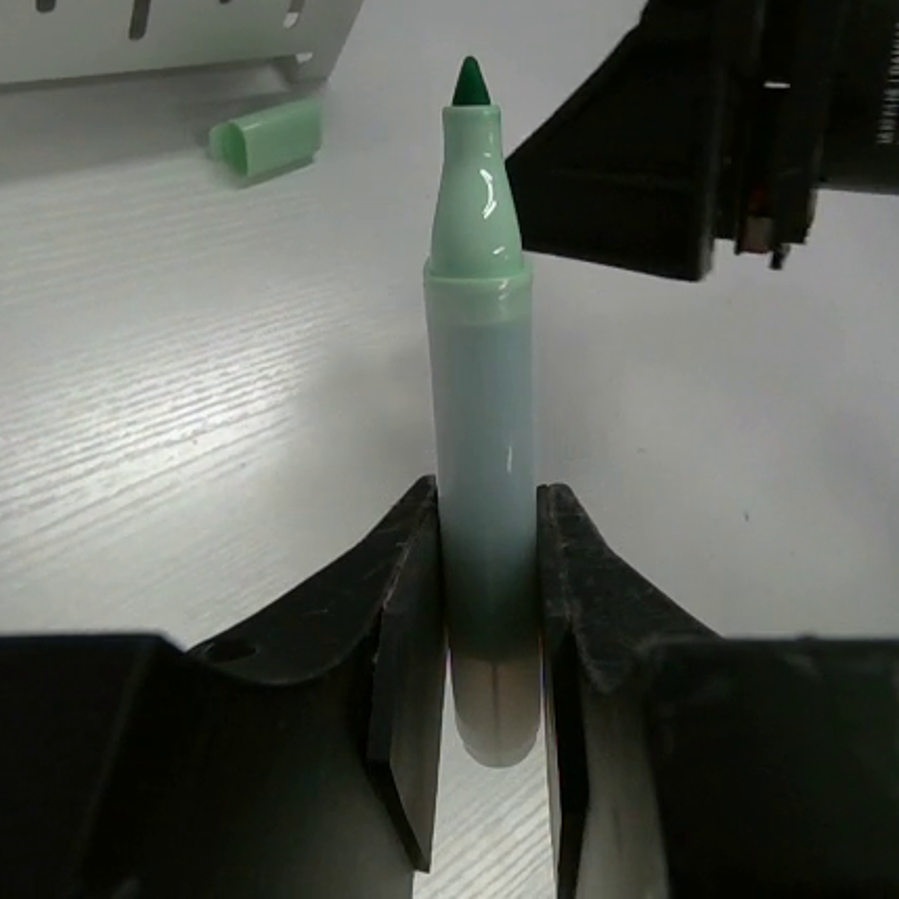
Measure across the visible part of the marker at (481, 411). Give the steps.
Real size ~ 1.3 cm
Opposite edges: (434, 412), (533, 410)
Apparent size = sqrt((533 - 434)**2 + (412 - 410)**2) = 99 px
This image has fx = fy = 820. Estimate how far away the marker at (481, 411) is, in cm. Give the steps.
Depth = focal length * real size / apparent size = 820 * 1.3 / 99 = 10.8 cm
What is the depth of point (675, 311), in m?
0.43
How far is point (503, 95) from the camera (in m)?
0.43
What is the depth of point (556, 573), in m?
0.10
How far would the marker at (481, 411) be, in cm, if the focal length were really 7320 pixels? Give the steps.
Depth = focal length * real size / apparent size = 7320 * 1.3 / 99 = 96.1 cm
